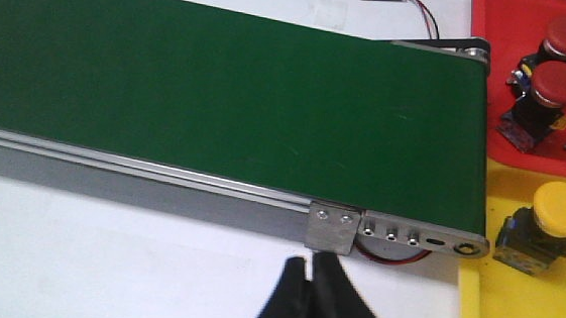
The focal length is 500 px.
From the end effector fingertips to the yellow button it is 24.8cm.
